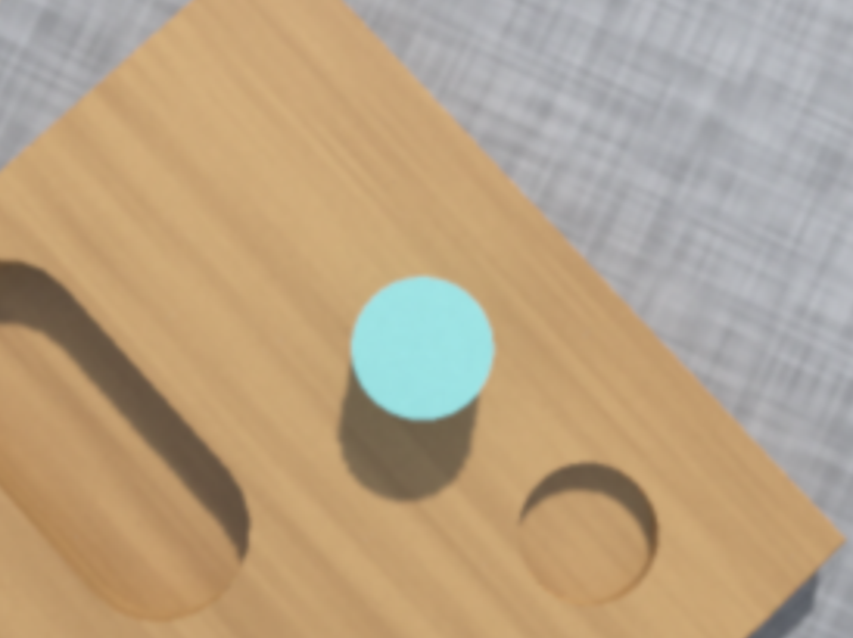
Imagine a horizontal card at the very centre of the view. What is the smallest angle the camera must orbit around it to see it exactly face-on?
2°

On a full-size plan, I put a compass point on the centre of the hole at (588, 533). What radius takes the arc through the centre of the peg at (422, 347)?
4.3cm

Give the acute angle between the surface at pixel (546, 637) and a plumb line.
90°

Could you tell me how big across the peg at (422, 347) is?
2.3cm

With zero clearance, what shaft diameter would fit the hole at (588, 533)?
2.4cm

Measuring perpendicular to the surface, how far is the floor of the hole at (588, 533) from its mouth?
0.7cm

